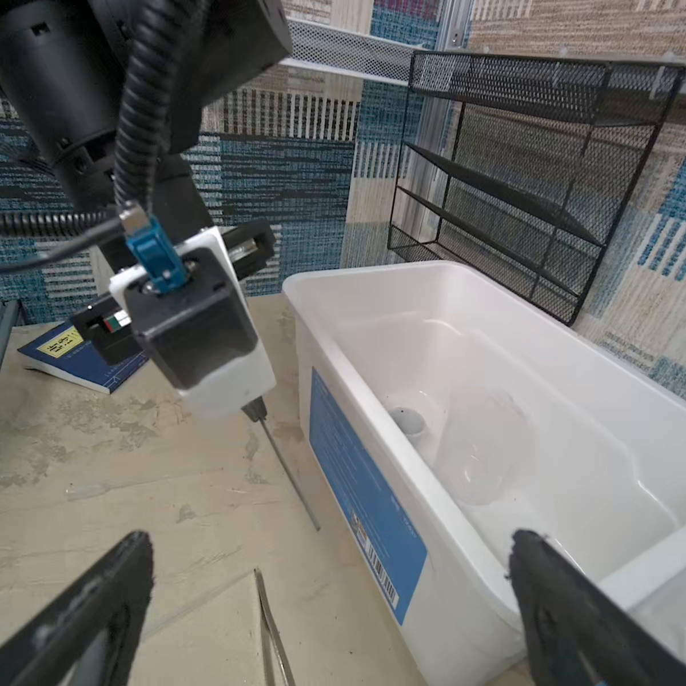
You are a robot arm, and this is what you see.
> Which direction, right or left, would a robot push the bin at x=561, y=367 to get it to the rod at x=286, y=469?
left
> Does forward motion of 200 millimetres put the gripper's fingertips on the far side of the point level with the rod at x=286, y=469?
no
